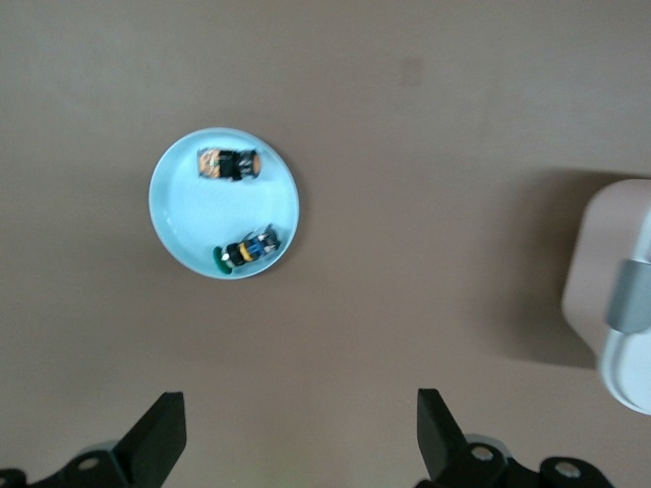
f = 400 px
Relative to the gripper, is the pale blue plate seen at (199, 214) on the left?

yes

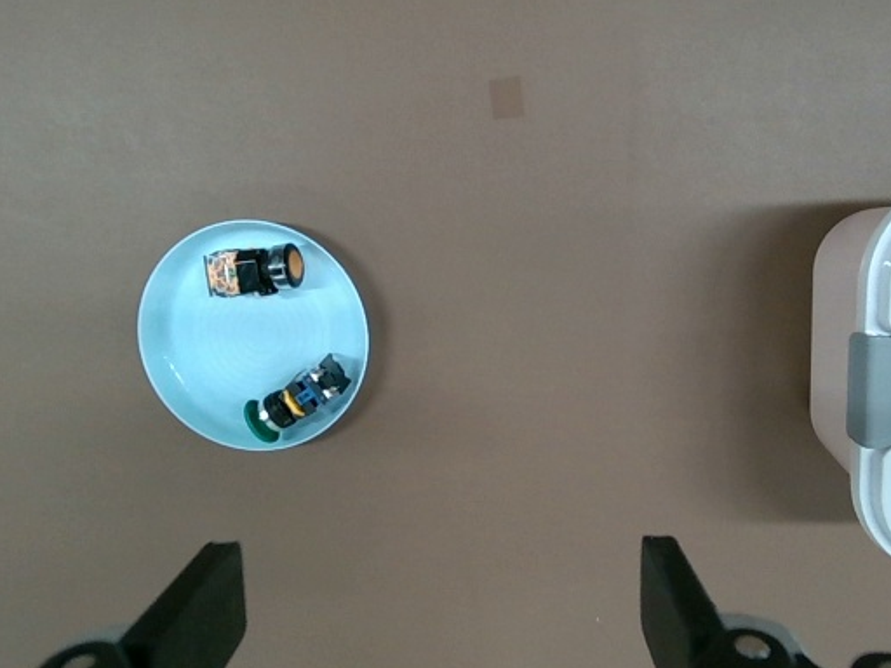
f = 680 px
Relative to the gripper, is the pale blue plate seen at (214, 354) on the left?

yes

